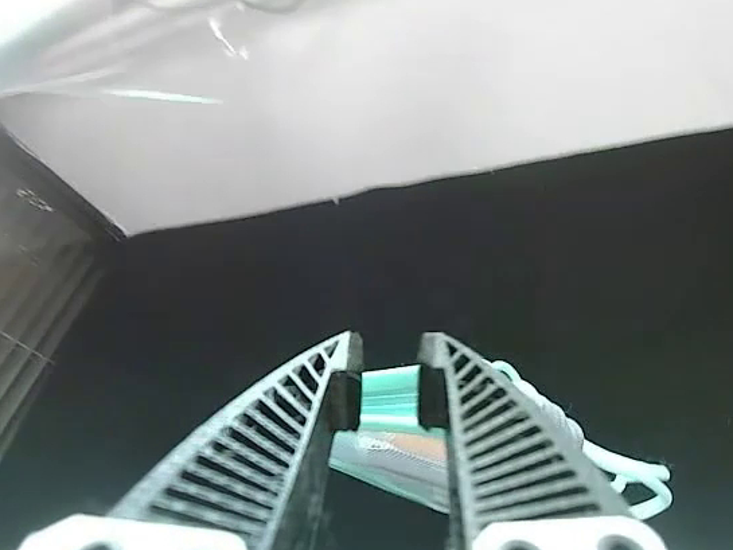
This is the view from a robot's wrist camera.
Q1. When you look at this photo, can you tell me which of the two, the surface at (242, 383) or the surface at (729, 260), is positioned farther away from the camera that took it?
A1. The surface at (242, 383).

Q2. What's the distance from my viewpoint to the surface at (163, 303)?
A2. 722 mm.

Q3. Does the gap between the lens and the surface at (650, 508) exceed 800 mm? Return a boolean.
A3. False

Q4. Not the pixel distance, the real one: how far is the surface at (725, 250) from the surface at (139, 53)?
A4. 496 mm.

